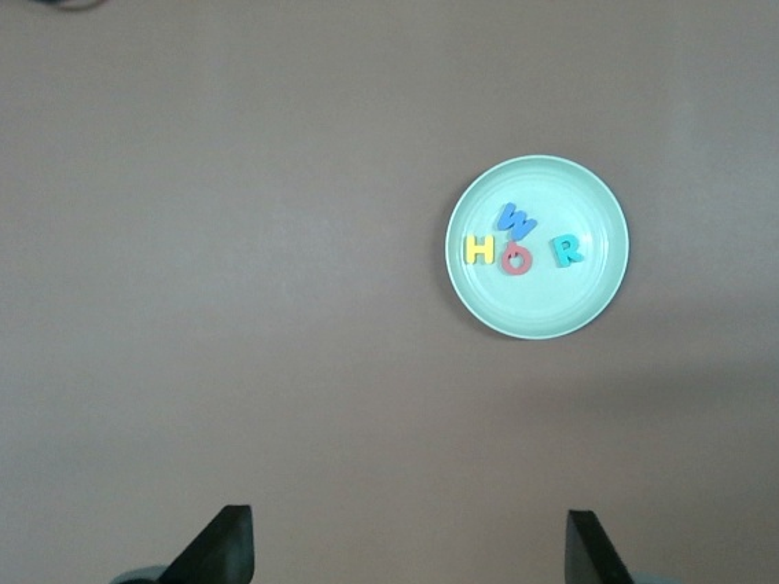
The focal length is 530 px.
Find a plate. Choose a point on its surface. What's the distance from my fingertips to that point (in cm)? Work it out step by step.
Where the fingertips would meet: pixel (410, 537), depth ≈ 16.4 cm
Plate: pixel (539, 234), depth ≈ 60.2 cm
Ahead = object depth − fingertip depth = 60.2 − 16.4 = 43.8 cm
Right of the fingertips ≈ 11.8 cm
Down from the fingertips ≈ -17.7 cm
Straight-line distance = √(ahead² + right² + down²) = √(43.8² + 11.8² + (-17.7)²) = 48.7 cm
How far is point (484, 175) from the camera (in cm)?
57.7
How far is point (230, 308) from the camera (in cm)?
62.8
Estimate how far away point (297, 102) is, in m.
0.603
